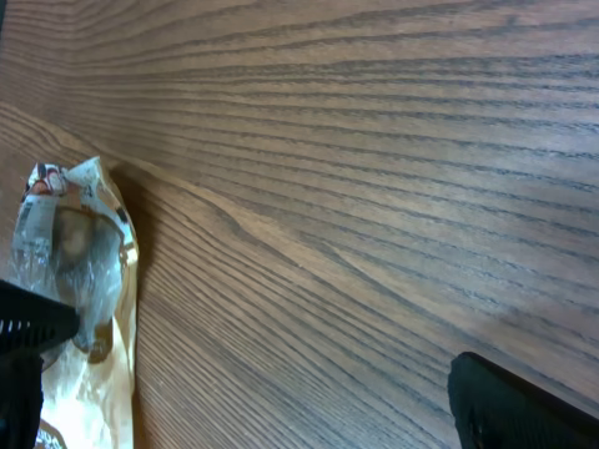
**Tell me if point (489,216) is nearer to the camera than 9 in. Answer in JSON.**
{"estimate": true}

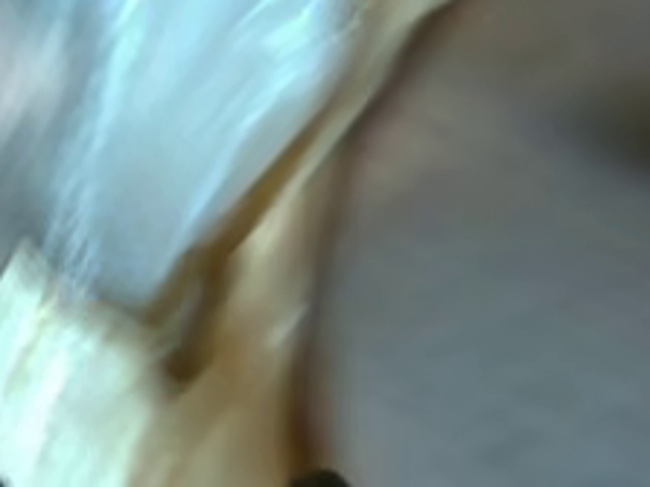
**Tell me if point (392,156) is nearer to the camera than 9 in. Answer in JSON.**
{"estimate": true}

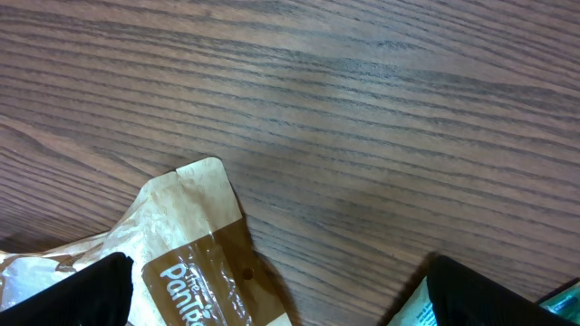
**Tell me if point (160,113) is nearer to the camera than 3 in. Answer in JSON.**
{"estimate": false}

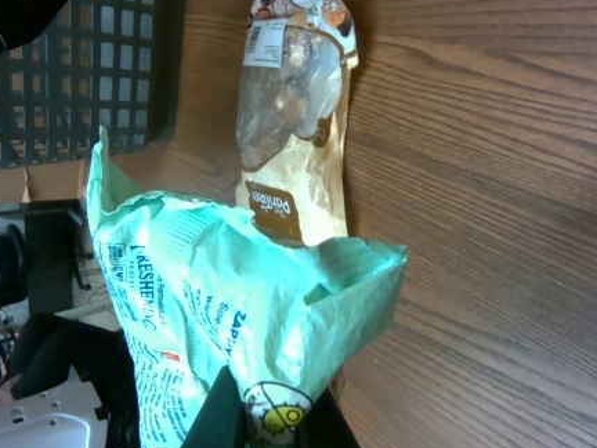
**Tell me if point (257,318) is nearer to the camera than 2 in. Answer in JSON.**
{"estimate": false}

